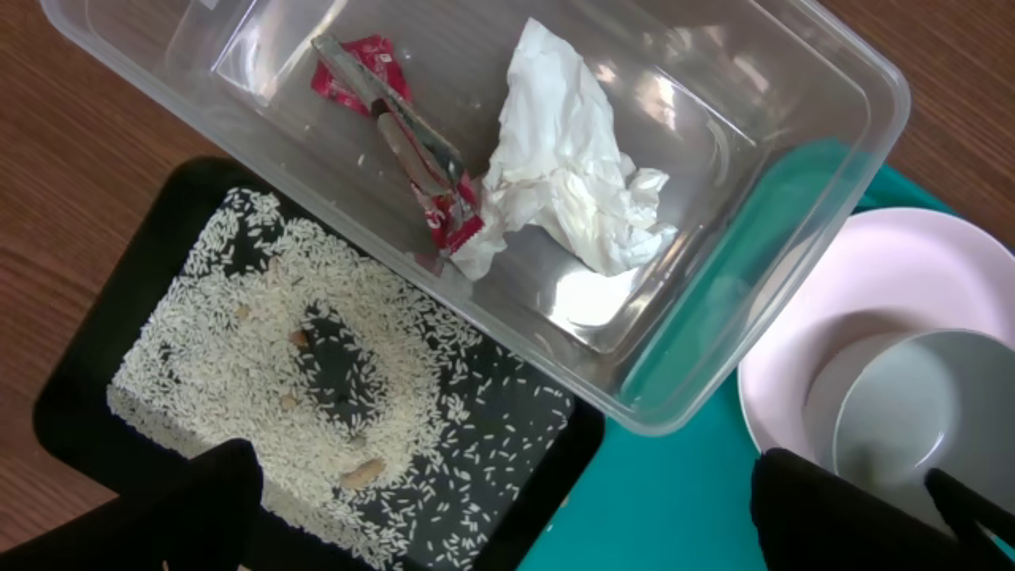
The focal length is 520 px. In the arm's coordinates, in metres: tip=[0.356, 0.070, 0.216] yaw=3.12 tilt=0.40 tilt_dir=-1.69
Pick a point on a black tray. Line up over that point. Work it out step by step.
Black tray: pixel (86, 436)
Spot straight below the gripper: (493, 322)
Error right in the image: about -0.238 m
Error up in the image: about -0.067 m
Image right, in the arm's axes = (cos(yaw), sin(yaw)) = (cos(3.12), sin(3.12)) = (-1.000, 0.022)
Image up, in the arm's axes = (-sin(yaw), cos(yaw)) = (-0.022, -1.000)
Move = error right * image right + error up * image up = -0.238 * (-1.000, 0.022) + (-0.067) * (-0.022, -1.000) = (0.239, 0.062) m
Target = tip + move = (0.356, 0.070) + (0.239, 0.062) = (0.595, 0.132) m
Length of the move = sqrt(0.239^2 + 0.062^2) = 0.247 m
Lined up already (within 0.02 m)? 0.247 >= 0.02, so no
